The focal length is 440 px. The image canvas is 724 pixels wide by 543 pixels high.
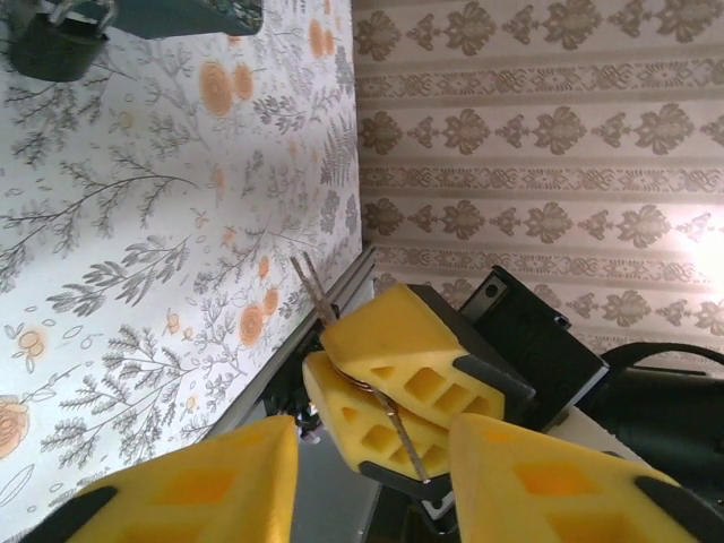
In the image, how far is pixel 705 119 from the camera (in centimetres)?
58.7

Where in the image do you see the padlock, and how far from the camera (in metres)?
(51, 43), 0.186 metres

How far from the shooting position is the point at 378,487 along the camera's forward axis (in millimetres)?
967

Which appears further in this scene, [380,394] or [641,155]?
[641,155]

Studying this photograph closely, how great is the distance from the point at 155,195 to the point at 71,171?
0.060 m

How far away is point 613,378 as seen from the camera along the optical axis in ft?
0.698

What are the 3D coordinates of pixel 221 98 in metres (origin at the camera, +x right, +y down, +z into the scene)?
(-0.112, -0.134, 0.340)

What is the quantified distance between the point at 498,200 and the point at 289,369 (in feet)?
1.417

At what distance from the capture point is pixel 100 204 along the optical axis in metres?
0.242

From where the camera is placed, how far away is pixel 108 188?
9.69 inches

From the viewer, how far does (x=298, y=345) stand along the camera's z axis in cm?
50.9

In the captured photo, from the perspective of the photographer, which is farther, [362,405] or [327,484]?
[327,484]

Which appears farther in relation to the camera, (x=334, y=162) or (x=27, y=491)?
(x=334, y=162)

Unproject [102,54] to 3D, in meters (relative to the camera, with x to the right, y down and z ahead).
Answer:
(-0.143, -0.118, 0.237)

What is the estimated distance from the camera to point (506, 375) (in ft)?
0.450

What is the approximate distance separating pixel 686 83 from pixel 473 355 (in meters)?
0.655

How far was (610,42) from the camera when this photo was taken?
1.911 feet

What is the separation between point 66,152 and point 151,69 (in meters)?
0.083
